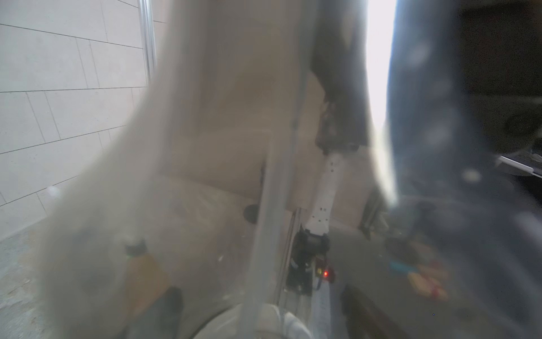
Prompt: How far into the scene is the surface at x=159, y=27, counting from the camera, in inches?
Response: 28.3 in

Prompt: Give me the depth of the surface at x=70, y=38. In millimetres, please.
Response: 520 mm

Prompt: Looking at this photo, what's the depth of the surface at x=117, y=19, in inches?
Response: 24.0 in

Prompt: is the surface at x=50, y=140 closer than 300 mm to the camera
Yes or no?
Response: No

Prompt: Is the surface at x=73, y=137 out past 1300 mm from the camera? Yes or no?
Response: No

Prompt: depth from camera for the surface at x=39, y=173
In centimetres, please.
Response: 53.7 cm

